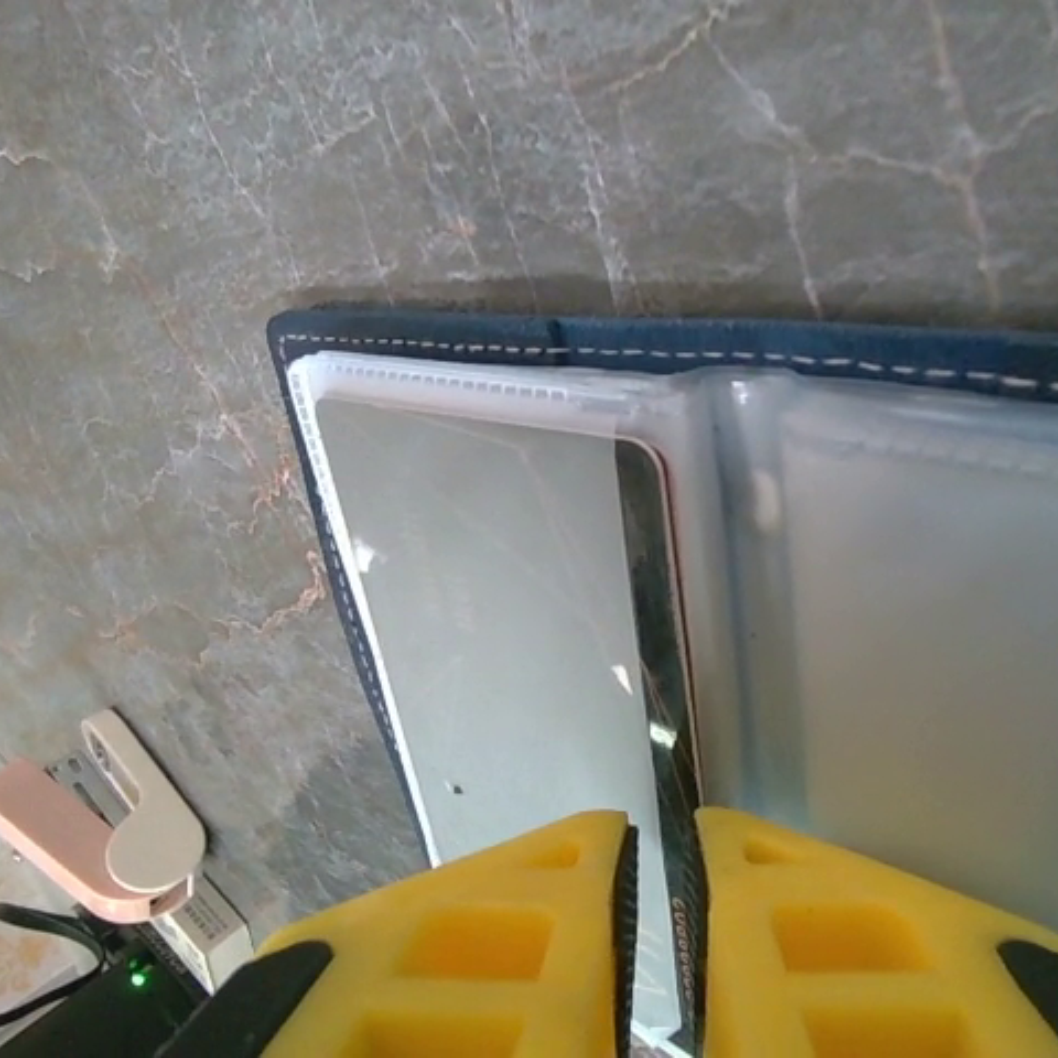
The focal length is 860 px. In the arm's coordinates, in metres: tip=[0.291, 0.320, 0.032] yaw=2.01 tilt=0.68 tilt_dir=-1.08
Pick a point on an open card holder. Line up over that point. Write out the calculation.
Open card holder: pixel (827, 349)
Going straight down, the gripper lands at: (673, 835)
Offset right in the image: about 0.010 m
Offset up in the image: about 0.055 m
Image right, in the arm's axes = (cos(yaw), sin(yaw)) = (cos(2.01), sin(2.01)) = (-0.425, 0.905)
Image up, in the arm's axes = (-sin(yaw), cos(yaw)) = (-0.905, -0.425)
Move = offset right * image right + offset up * image up = 0.010 * (-0.425, 0.905) + 0.055 * (-0.905, -0.425) = (-0.054, -0.014) m
Target = tip + move = (0.291, 0.320) + (-0.054, -0.014) = (0.237, 0.306) m
Distance to move = sqrt((-0.054)^2 + (-0.014)^2) = 0.056 m
Lined up before moving (within 0.02 m)? 0.056 >= 0.02, so no
